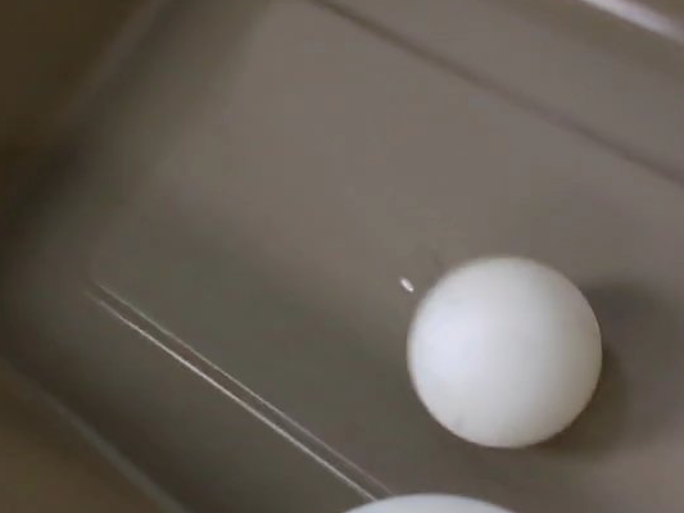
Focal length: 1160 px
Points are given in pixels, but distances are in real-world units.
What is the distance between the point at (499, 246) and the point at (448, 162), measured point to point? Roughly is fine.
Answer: 0.03 meters.
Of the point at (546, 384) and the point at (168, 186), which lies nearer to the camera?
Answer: The point at (546, 384).
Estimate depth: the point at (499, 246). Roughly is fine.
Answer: 0.30 meters.
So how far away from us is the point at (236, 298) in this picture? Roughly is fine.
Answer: 0.31 meters.
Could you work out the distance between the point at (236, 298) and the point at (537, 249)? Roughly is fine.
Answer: 0.08 meters.
